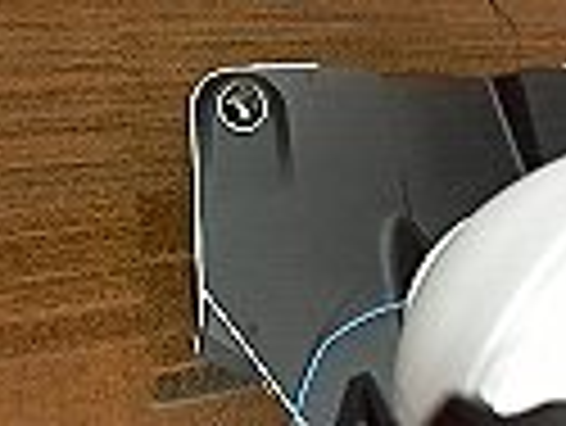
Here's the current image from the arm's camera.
[request] Give me the range from the camera to the spot at (378, 61). (in cm) Answer in JSON.
[reply] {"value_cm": 78}
[request] Give me the range from the camera to the spot at (74, 278). (in cm) Answer in JSON.
[reply] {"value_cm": 68}
[request] Give me the range from the camera to the spot at (477, 97). (in cm) Answer in JSON.
[reply] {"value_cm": 53}
